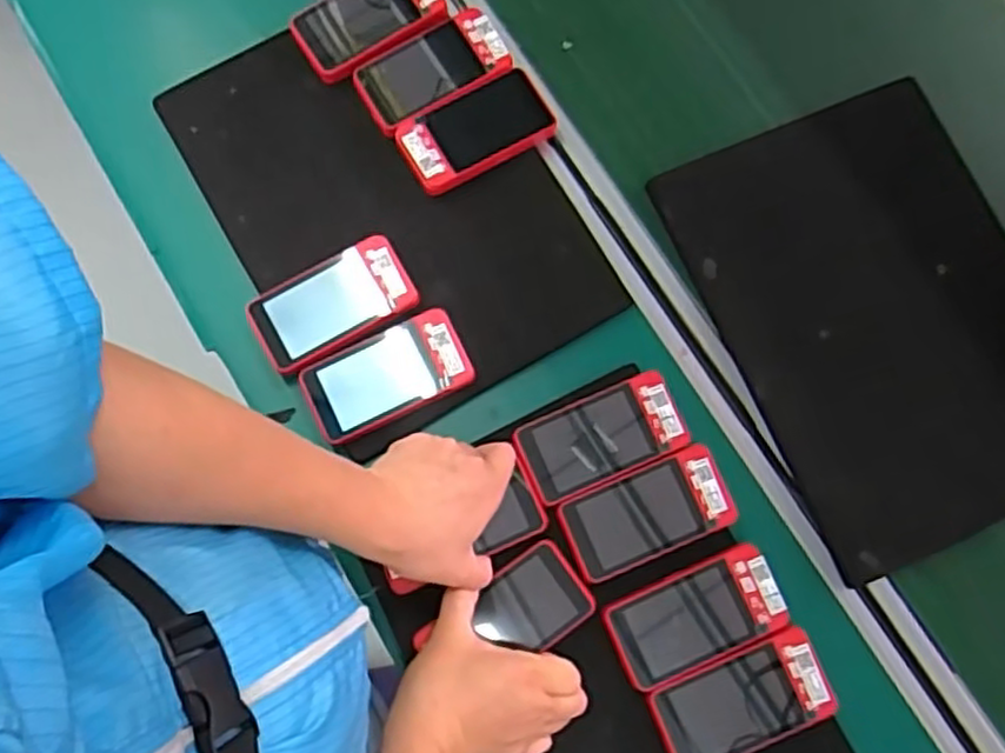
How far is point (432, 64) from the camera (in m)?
0.65
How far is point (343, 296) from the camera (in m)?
0.61
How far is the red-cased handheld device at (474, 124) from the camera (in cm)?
64.9
